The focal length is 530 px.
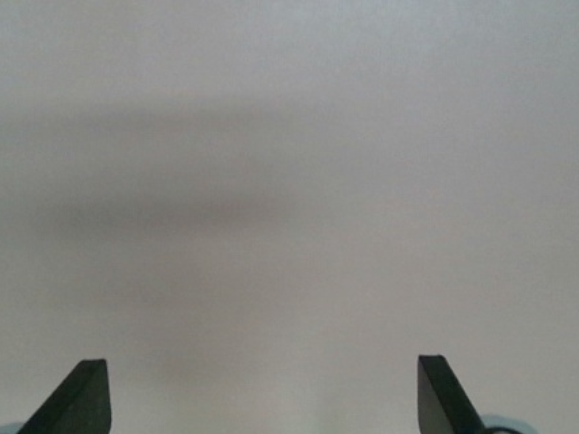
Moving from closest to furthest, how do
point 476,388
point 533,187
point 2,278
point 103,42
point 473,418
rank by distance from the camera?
point 473,418 < point 103,42 < point 533,187 < point 2,278 < point 476,388

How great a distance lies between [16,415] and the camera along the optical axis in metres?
0.69

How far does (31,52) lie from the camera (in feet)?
1.77

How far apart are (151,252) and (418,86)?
35.3 cm

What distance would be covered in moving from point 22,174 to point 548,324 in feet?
2.10

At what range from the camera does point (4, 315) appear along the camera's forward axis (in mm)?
639

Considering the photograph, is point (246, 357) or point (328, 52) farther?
point (246, 357)

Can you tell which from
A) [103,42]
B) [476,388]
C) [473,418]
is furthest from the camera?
[476,388]

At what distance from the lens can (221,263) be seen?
24.25 inches

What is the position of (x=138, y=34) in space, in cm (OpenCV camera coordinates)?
(-15.6, -18.9, 53.2)

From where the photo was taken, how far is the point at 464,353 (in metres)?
0.66

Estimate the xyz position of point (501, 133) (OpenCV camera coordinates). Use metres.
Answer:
(0.232, -0.092, 0.565)

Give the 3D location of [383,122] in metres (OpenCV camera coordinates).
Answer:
(0.101, -0.102, 0.561)

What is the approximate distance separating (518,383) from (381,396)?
173mm

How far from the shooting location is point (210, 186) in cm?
58.5

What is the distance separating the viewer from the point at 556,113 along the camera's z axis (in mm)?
557

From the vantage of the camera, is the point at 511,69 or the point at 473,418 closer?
the point at 473,418

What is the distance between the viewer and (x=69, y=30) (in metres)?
0.53

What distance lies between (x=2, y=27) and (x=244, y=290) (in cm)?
38.6

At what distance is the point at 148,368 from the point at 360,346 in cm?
26.1

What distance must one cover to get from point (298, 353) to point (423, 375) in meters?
0.53

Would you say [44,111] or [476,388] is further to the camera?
[476,388]

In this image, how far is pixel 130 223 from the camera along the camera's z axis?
1.969 ft
